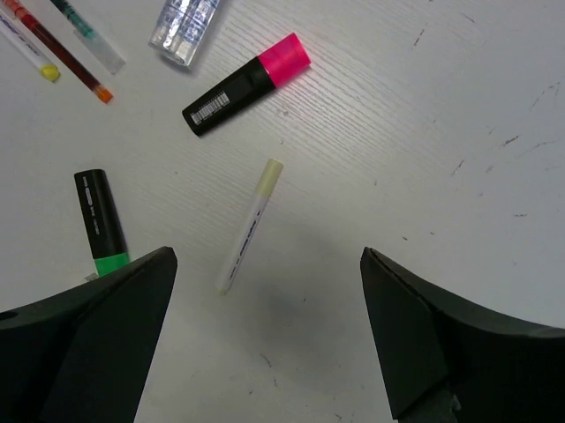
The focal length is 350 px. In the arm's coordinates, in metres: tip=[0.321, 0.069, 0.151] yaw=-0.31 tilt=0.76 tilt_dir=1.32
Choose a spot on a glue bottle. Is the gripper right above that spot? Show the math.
Glue bottle: pixel (184, 23)
Where the gripper would land: (285, 215)
Offset right in the image ≈ -0.072 m
Offset up in the image ≈ 0.142 m
Image right, in the arm's axes = (cos(yaw), sin(yaw)) = (cos(-0.31), sin(-0.31)) = (0.952, -0.305)
Image up, in the arm's axes = (-sin(yaw), cos(yaw)) = (0.305, 0.952)
Move = offset right × image right + offset up × image up = -0.072 × (0.952, -0.305) + 0.142 × (0.305, 0.952) = (-0.025, 0.157) m
New position = tip + move = (0.321, 0.069) + (-0.025, 0.157) = (0.296, 0.226) m
Distance to move = √((-0.025)² + 0.157²) = 0.159 m
Lined up (within 0.02 m)? 0.159 ≥ 0.02, so no
